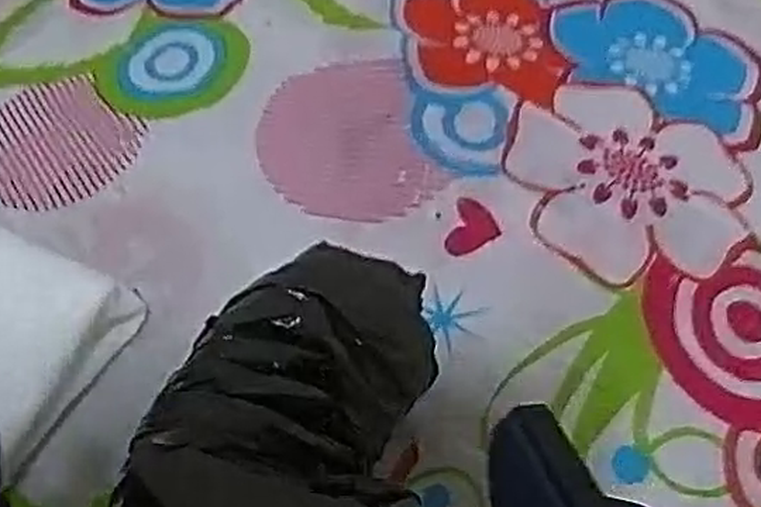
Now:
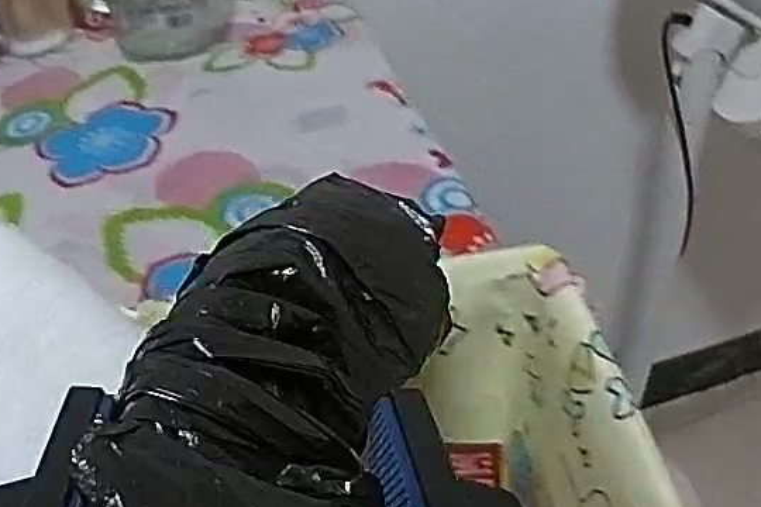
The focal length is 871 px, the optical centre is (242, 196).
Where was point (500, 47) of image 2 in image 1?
out of view
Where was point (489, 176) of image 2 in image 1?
out of view
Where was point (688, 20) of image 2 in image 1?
out of view
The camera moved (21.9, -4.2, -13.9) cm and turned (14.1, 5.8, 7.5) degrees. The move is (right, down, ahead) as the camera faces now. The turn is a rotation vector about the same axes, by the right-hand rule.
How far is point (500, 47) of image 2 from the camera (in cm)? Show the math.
Match in image 1: out of view, so can't triangulate
Estimated depth ≈ 77.3 cm
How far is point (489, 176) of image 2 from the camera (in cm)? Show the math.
Match in image 1: out of view, so can't triangulate
Estimated depth ≈ 84.7 cm
